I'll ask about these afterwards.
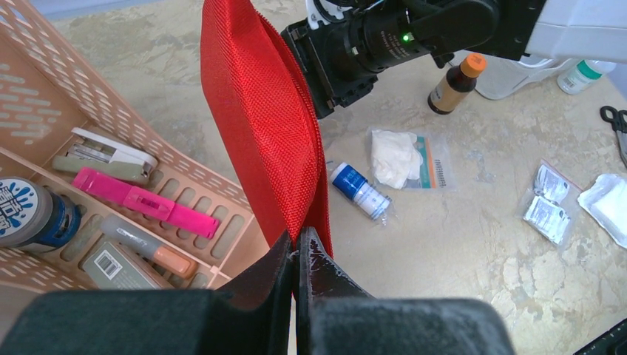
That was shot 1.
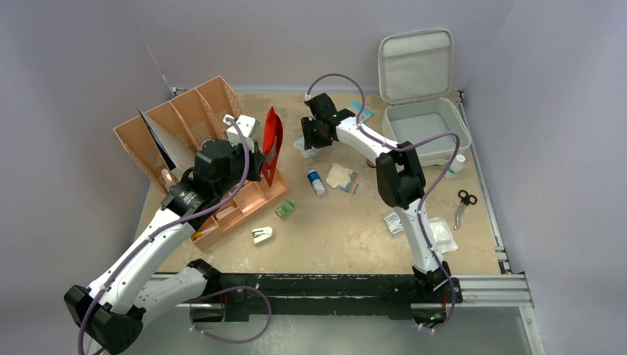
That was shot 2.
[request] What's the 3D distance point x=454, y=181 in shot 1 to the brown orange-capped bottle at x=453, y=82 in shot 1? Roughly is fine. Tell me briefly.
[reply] roughly 14cm
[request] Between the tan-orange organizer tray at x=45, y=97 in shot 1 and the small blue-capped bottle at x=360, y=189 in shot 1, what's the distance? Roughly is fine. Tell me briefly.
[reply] Best guess: 36cm.
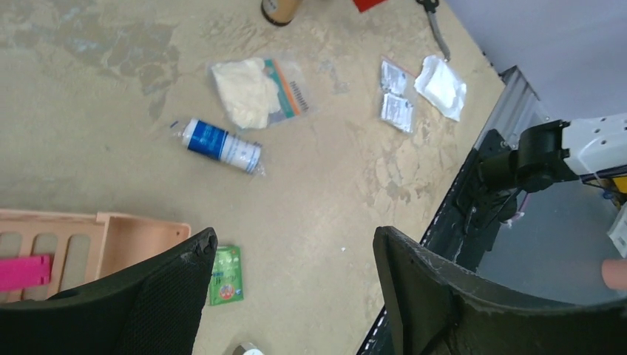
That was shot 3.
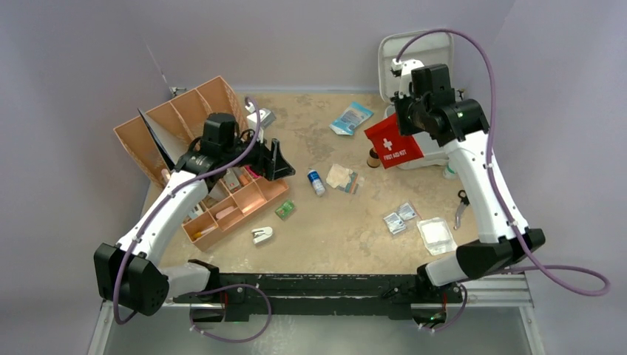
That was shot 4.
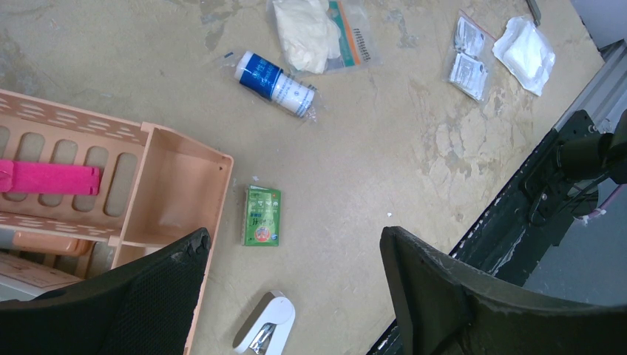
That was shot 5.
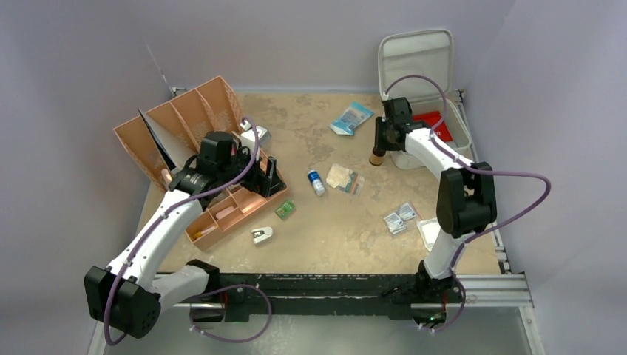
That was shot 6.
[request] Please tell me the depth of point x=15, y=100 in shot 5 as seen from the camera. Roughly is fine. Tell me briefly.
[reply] About 21cm.
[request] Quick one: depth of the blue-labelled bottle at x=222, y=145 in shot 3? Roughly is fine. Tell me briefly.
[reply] Approximately 34cm.
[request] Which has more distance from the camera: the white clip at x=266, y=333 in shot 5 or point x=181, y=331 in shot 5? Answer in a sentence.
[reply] The white clip at x=266, y=333 in shot 5 is further away.
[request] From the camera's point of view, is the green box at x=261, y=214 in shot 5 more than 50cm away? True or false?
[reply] False.
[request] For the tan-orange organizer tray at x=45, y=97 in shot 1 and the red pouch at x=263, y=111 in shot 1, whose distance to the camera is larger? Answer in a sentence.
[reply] The farther one is the tan-orange organizer tray.
